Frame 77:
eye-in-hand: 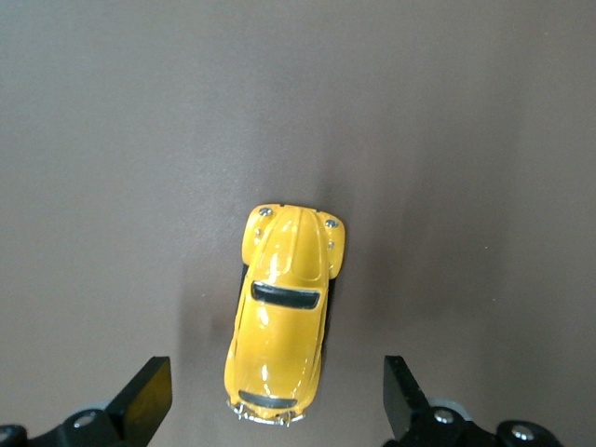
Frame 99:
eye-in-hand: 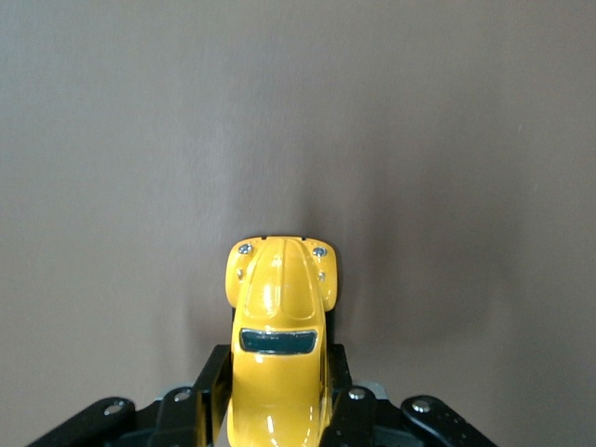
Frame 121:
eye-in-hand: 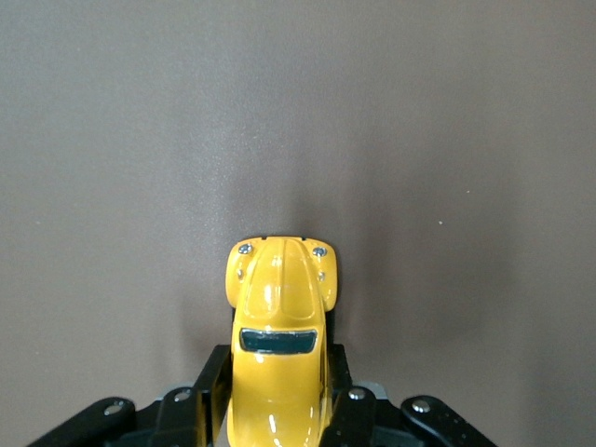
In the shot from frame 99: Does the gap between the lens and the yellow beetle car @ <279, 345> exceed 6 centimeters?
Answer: Yep
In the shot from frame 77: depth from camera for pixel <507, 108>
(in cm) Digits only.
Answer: 17.4
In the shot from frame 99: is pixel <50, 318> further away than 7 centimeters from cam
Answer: Yep
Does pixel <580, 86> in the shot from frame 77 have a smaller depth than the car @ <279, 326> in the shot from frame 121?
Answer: Nope
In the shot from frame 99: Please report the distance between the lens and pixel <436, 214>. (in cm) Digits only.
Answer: 16.2
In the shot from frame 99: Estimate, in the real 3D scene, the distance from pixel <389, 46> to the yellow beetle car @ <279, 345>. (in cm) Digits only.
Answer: 13.5
